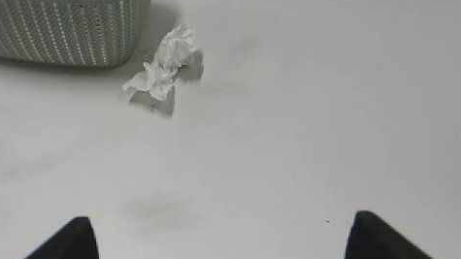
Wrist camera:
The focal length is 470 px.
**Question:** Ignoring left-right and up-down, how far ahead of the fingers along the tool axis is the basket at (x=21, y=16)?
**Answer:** Close to 0.325 m.

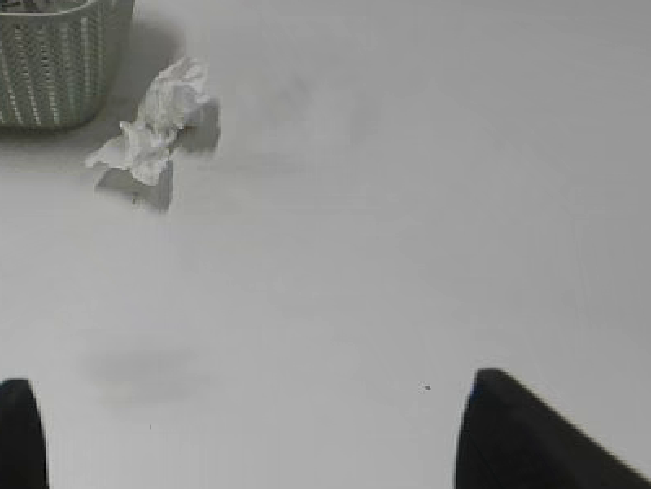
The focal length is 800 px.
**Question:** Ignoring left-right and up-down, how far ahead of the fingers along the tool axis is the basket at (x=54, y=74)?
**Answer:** Close to 0.336 m.

